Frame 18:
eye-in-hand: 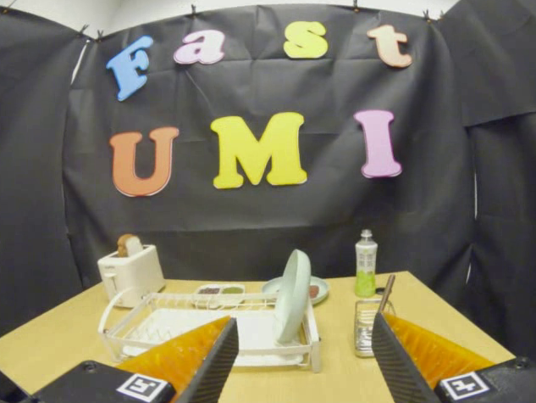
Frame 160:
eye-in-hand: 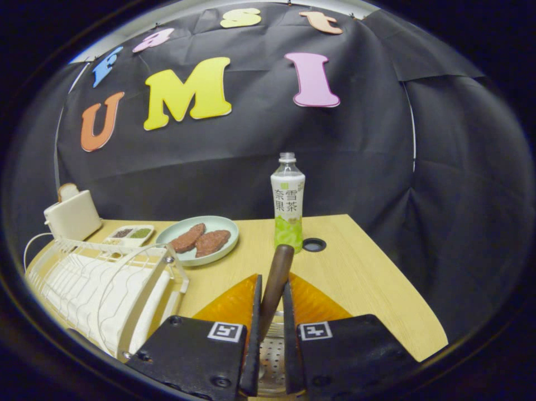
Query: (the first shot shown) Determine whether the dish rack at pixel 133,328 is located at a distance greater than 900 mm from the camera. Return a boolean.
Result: False
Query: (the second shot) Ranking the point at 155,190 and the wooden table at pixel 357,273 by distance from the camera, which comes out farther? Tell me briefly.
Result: The point at 155,190 is the farther one.
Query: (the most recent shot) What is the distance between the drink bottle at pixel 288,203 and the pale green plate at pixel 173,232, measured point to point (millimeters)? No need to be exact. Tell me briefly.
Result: That's roughly 323 mm.
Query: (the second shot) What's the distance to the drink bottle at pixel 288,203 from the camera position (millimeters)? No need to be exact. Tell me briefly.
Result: Roughly 289 mm from the viewpoint.
